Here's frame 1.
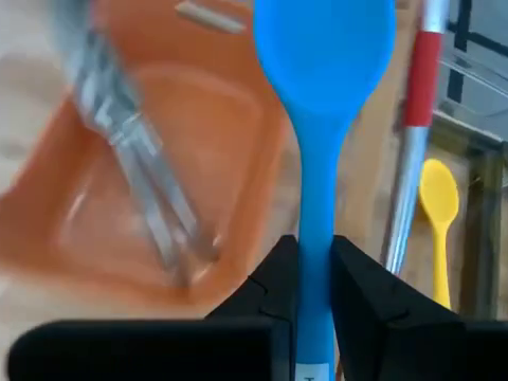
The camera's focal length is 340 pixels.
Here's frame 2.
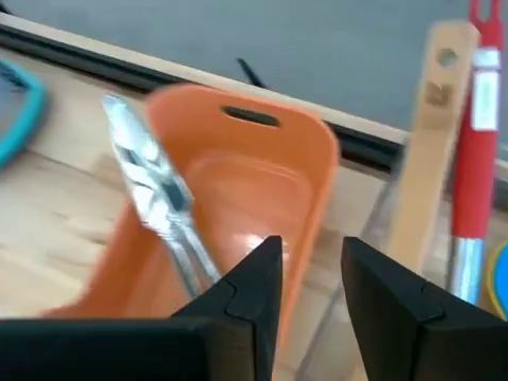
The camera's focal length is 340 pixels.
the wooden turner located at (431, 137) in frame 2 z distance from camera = 172 mm
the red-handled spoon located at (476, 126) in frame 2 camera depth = 166 mm
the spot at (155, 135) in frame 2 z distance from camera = 277 mm
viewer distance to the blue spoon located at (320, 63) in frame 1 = 92 mm
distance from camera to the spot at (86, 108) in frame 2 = 366 mm
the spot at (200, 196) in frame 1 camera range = 273 mm
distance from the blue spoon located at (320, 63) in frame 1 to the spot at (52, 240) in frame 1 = 231 mm
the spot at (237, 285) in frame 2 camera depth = 71 mm
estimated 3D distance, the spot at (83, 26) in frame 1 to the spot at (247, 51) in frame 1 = 116 mm
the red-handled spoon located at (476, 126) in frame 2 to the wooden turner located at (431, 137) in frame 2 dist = 23 mm
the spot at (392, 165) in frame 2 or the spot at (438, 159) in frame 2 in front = the spot at (438, 159) in frame 2
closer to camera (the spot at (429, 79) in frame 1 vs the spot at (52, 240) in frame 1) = the spot at (429, 79) in frame 1
